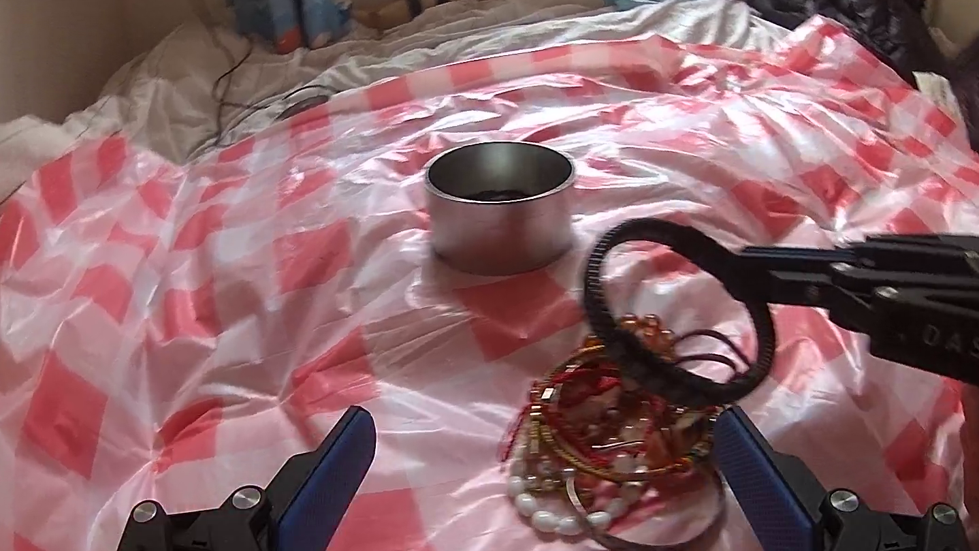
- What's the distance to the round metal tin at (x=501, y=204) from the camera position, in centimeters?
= 22.5
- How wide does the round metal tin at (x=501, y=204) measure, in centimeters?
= 8.6
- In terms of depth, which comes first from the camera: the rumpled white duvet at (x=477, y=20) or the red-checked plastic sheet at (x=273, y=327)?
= red-checked plastic sheet
